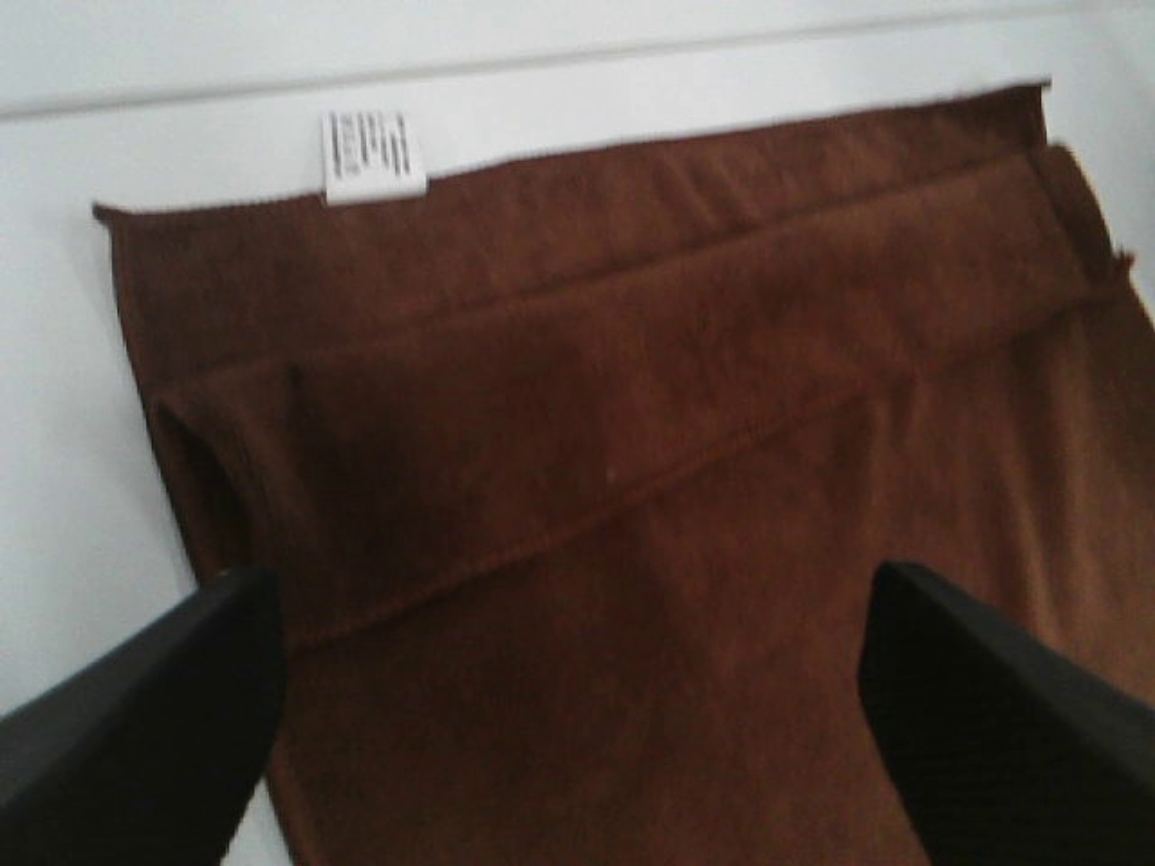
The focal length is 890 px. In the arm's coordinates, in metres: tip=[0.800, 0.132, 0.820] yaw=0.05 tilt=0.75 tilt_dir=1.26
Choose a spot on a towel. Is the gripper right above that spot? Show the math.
Towel: pixel (650, 543)
Going straight down, the gripper lands at: (434, 654)
Gap right in the picture ≈ 0.054 m
Gap up in the picture ≈ 0.028 m
Picture right, in the arm's axes = (cos(yaw), sin(yaw)) = (cos(0.05), sin(0.05)) = (0.999, 0.050)
Picture up, in the arm's axes = (-sin(yaw), cos(yaw)) = (-0.050, 0.999)
Move = gap right · picture right + gap up · picture up = 0.054 · (0.999, 0.050) + 0.028 · (-0.050, 0.999) = (0.053, 0.031) m
Goal = tip + move = (0.800, 0.132) + (0.053, 0.031) = (0.853, 0.163) m
Distance to move = √(0.053² + 0.031²) = 0.061 m
Lined up (within 0.02 m)? 0.061 ≥ 0.02, so no
